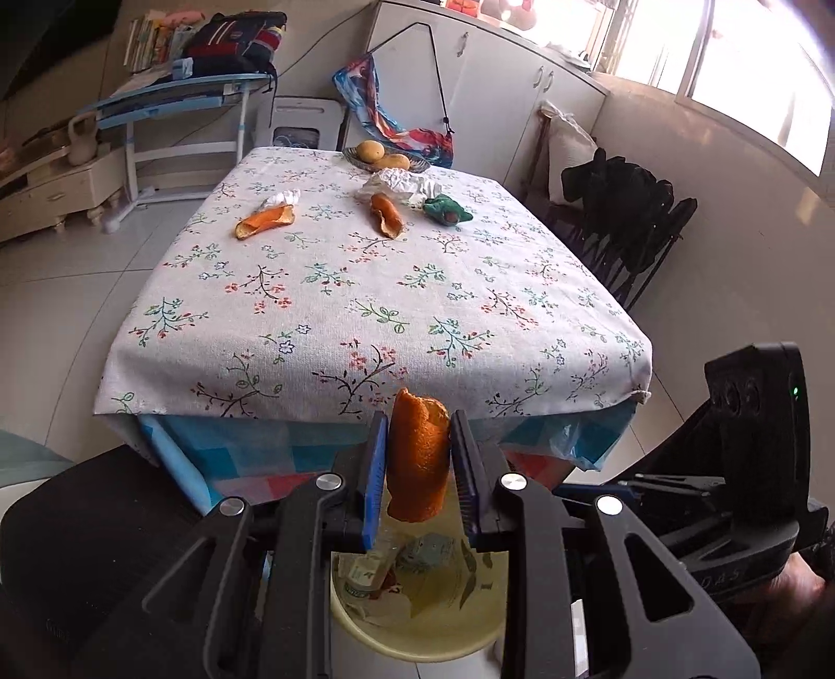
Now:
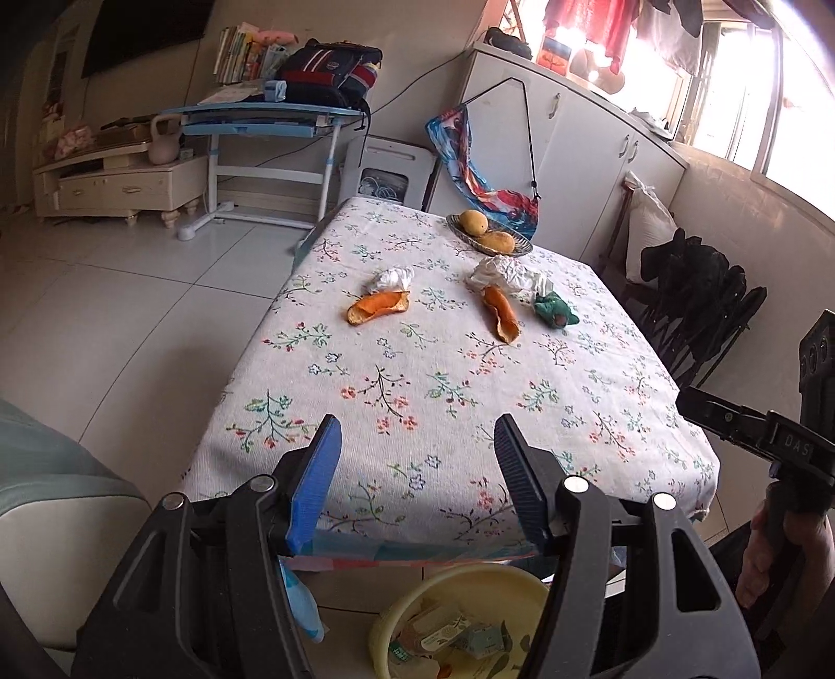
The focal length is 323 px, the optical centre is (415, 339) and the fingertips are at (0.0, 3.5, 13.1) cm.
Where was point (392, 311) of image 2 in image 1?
[277, 224]
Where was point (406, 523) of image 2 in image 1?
[285, 393]
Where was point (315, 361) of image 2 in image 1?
[205, 270]
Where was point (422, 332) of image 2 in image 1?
[306, 237]
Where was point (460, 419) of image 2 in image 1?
[334, 296]
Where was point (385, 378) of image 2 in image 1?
[266, 273]
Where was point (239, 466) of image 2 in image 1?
[140, 362]
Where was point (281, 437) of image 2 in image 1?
[171, 328]
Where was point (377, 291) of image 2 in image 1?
[263, 210]
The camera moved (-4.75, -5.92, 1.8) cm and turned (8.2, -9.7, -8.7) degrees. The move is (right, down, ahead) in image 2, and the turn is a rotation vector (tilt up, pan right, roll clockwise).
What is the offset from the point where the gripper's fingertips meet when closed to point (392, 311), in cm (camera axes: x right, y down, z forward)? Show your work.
In image 1: (277, 224)
Lens distortion: too large to triangulate
Estimated depth: about 29.4 cm
Right of the camera = (x - centre x) * depth / focal length = (392 - 415) * 29.4 / 323 = -2.1 cm
Down from the camera = (y - centre y) * depth / focal length = (311 - 339) * 29.4 / 323 = -2.5 cm
From the fingertips = (right, down, depth) - fingertips = (-2.1, -2.5, 29.4) - (0.0, 3.5, 13.1) = (-2.1, -6.0, 16.3) cm
Between the fingers? no
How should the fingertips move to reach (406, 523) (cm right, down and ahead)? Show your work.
In image 1: (285, 393)
Lens distortion: too large to triangulate
Estimated depth: about 16.8 cm
Right of the camera: about -0.6 cm
Down from the camera: about 10.8 cm
From the fingertips = (right, down, depth) - fingertips = (-0.6, 10.8, 16.8) - (0.0, 3.5, 13.1) = (-0.6, 7.3, 3.7) cm
Between the fingers? no
